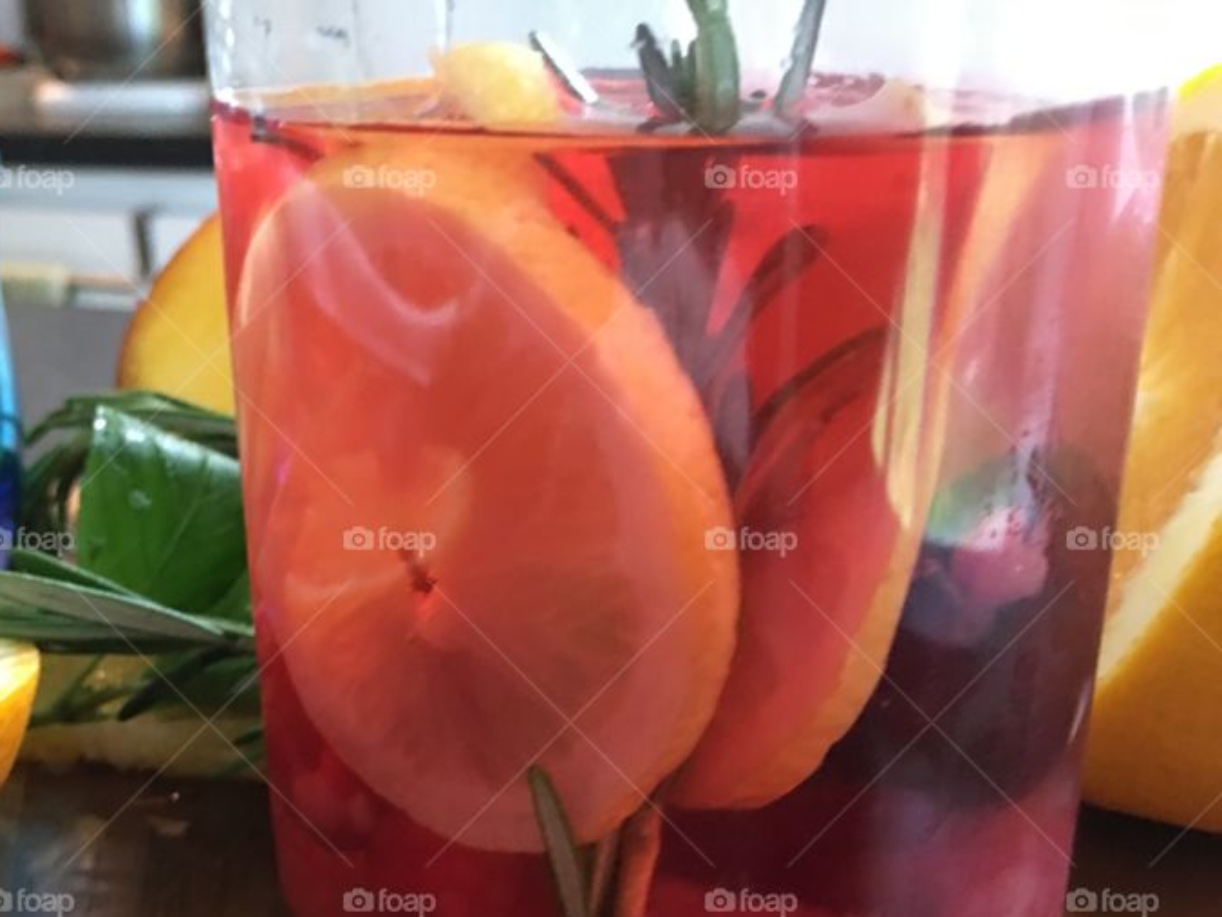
the citrus segment @ 474,498 distance from lens - 0.189 m
the point at 895,223 camera depth - 0.173 m
the rosemary sprig @ 568,881 distance to camera - 0.194 m
